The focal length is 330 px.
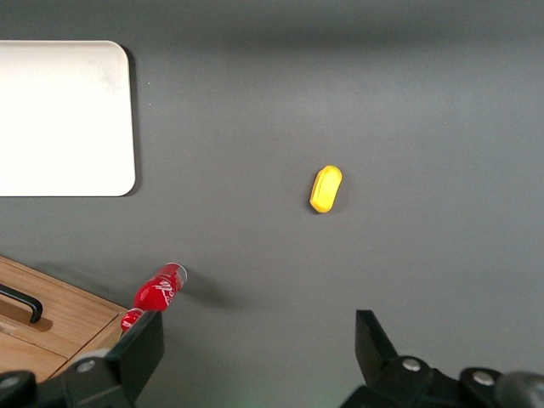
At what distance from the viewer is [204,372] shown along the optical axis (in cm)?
66.2

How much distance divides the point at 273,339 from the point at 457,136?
20.54 inches

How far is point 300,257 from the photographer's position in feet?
2.053

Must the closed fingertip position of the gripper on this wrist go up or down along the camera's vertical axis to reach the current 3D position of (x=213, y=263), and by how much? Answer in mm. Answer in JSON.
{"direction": "down", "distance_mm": 59}

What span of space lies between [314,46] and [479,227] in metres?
0.457

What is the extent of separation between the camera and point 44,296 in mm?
568

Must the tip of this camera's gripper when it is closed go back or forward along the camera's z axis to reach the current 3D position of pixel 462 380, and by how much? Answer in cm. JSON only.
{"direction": "back", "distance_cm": 6.5}

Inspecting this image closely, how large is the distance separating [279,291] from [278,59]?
428 millimetres

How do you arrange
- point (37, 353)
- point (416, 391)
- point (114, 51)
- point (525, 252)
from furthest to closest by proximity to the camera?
point (525, 252), point (114, 51), point (37, 353), point (416, 391)

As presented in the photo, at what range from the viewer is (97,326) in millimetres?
554

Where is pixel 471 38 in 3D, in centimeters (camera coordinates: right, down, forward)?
(34.2, -29.1, 56.8)

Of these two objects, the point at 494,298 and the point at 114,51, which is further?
the point at 494,298

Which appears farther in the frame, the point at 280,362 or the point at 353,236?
the point at 280,362

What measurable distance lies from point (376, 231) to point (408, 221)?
0.062m

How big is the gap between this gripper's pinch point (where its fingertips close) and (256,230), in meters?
0.462

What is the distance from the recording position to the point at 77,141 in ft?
1.916

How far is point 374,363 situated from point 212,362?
0.635 metres

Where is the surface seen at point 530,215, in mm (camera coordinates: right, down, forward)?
(485, 21, 618)

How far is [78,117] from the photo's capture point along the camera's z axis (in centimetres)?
57.8

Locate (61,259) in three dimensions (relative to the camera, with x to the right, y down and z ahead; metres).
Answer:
(-0.411, 0.106, 0.623)

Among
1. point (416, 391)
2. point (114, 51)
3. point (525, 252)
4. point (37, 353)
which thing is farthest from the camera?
point (525, 252)

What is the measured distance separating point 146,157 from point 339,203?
0.363m

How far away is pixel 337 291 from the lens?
637mm

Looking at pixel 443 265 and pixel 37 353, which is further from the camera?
pixel 443 265

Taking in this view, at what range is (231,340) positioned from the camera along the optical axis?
65.1cm

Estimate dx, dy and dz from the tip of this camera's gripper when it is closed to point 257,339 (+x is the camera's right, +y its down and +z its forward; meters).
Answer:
(-0.028, 0.216, 0.497)

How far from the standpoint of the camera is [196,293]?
2.086 ft
